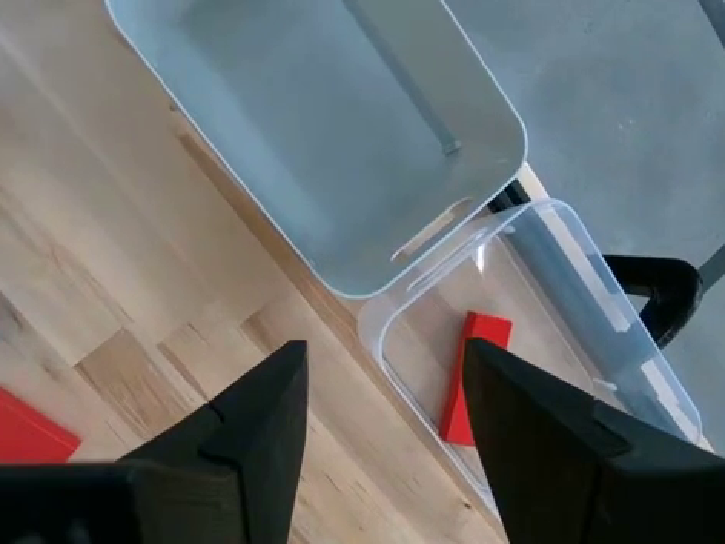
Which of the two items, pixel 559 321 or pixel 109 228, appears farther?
pixel 559 321

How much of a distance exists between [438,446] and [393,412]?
0.143 feet

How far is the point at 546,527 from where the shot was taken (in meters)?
0.07

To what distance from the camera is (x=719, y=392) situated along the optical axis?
1.58 m

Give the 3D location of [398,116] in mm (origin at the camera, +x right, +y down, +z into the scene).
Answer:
(24, -104, 332)

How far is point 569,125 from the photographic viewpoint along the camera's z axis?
4.513 ft

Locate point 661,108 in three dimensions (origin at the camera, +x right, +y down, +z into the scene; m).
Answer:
(0.863, -0.473, 1.459)

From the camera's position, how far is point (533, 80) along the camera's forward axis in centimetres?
133.9

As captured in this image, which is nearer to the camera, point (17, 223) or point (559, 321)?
point (17, 223)

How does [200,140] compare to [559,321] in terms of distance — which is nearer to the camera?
[200,140]

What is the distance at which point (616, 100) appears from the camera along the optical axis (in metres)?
1.41

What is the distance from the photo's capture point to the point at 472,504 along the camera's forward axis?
1.201 ft

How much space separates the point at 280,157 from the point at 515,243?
0.567 feet

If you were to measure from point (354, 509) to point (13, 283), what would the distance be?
0.847 ft

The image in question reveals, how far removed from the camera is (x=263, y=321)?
31.7 cm

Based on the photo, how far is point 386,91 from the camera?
0.33 meters

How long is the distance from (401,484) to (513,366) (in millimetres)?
292
